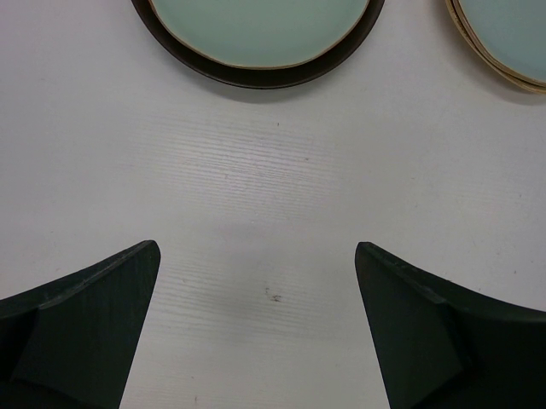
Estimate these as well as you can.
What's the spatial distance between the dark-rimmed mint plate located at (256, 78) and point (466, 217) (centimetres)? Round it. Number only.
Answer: 23
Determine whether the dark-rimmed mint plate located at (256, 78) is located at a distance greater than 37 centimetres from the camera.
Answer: No
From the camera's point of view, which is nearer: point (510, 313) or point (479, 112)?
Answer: point (510, 313)
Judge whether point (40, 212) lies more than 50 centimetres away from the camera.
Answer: No
